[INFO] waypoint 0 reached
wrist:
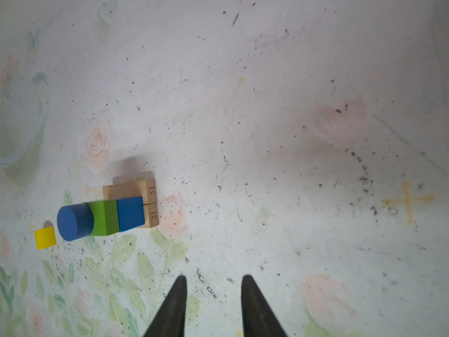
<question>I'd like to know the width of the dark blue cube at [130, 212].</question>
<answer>1.1 inches.</answer>
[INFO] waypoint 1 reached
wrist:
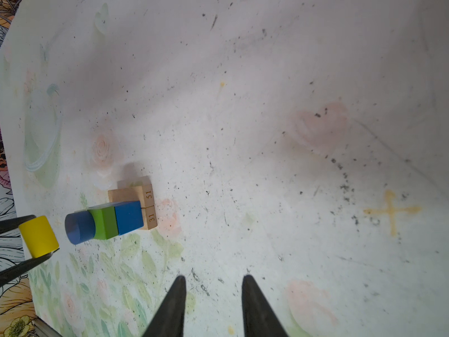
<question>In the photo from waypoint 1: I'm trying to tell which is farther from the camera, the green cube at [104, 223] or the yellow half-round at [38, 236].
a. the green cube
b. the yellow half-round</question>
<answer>a</answer>
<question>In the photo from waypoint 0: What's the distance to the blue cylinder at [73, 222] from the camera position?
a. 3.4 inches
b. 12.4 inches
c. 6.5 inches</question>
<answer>c</answer>
